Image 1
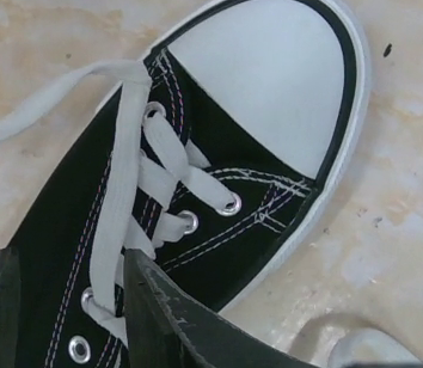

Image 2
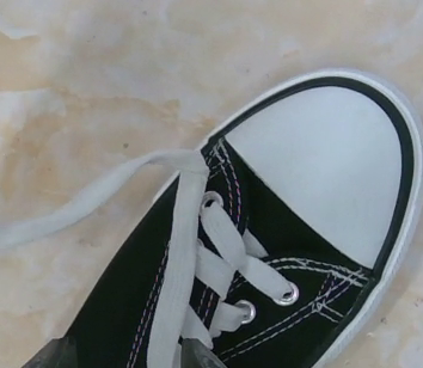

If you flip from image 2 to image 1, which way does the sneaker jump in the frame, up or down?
up
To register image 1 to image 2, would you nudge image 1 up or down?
down
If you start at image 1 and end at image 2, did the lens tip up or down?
up
